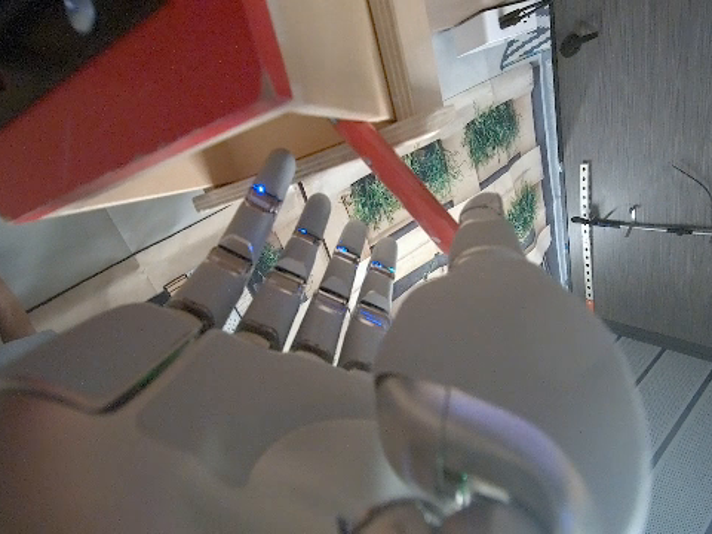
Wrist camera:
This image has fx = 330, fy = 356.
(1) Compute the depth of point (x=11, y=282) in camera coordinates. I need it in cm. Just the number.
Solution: 38
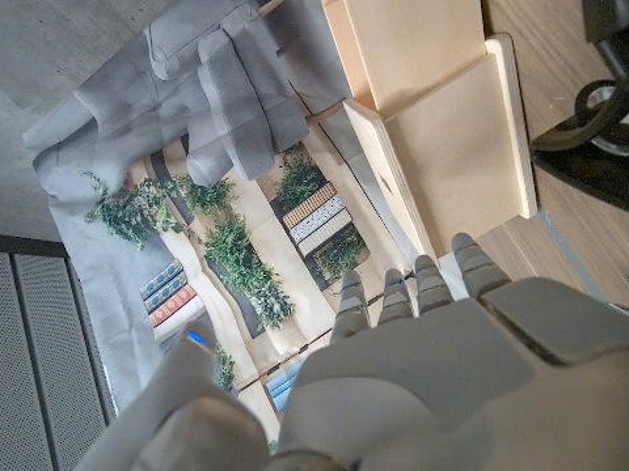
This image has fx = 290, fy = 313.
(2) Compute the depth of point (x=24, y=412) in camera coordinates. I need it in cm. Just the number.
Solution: 113
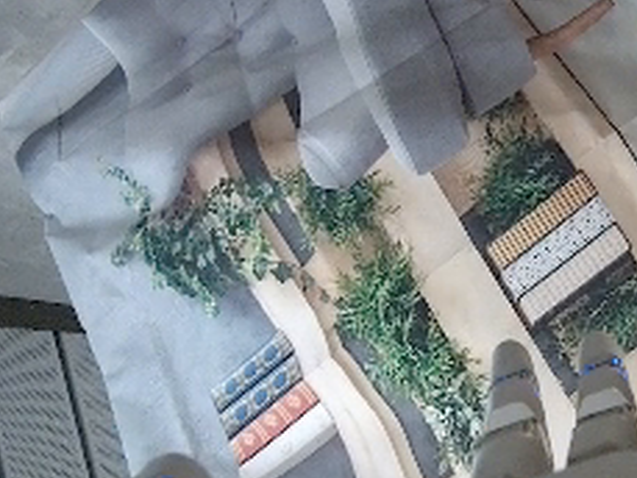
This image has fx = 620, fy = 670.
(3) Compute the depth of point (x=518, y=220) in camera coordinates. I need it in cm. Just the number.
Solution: 61
